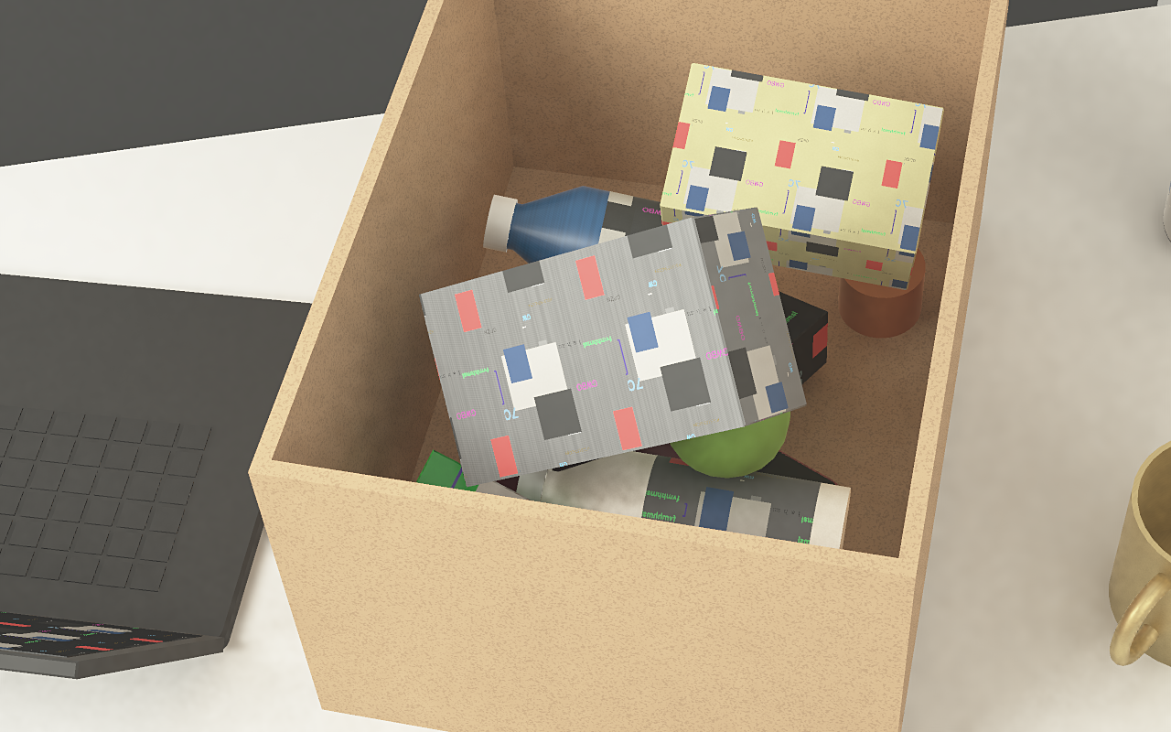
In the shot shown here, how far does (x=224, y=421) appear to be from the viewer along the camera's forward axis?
4.187 ft

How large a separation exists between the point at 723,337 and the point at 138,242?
0.517 meters

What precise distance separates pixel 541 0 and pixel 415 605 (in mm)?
393

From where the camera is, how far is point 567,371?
1040 millimetres

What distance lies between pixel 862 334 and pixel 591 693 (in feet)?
1.043

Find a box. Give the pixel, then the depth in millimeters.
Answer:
(614, 348), 1025 millimeters

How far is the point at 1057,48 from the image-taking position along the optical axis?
56.57 inches

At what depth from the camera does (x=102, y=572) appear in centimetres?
121.7

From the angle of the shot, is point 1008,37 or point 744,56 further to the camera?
point 1008,37

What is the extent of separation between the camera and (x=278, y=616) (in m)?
1.209

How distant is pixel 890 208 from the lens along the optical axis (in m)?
1.132

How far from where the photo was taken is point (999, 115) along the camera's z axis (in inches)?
55.26

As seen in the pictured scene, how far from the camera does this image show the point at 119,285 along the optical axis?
1.343 meters

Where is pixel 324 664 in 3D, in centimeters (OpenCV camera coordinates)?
(-13.3, 15.2, 113.0)

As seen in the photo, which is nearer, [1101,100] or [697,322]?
[697,322]

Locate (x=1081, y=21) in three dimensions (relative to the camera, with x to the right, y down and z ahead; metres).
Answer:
(0.324, -0.225, 1.450)

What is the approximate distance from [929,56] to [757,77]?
0.450 feet

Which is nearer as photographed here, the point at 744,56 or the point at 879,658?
the point at 879,658
